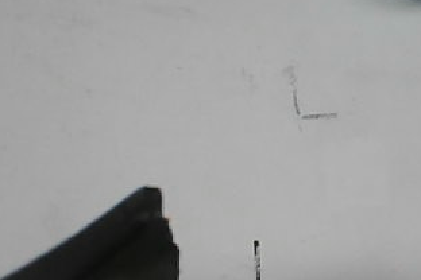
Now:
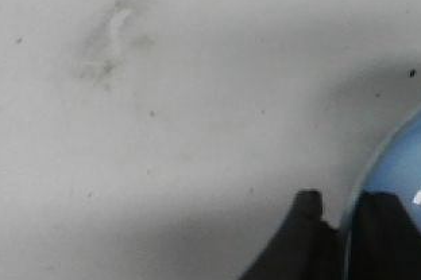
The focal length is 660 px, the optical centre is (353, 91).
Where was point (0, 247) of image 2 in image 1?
out of view
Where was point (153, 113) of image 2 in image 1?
out of view
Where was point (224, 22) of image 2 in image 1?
out of view
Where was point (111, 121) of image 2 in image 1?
out of view
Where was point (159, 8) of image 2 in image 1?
out of view
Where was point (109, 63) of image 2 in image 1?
out of view
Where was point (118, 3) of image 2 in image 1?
out of view
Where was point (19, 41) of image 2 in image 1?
out of view
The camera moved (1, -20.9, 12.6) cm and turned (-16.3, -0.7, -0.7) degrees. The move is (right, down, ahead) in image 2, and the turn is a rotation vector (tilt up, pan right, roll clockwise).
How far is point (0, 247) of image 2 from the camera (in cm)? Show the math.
Same point in image 1: out of view, so can't triangulate
Depth ≈ 18.6 cm
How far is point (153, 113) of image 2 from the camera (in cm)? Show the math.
Same point in image 1: out of view, so can't triangulate
Depth ≈ 18.9 cm
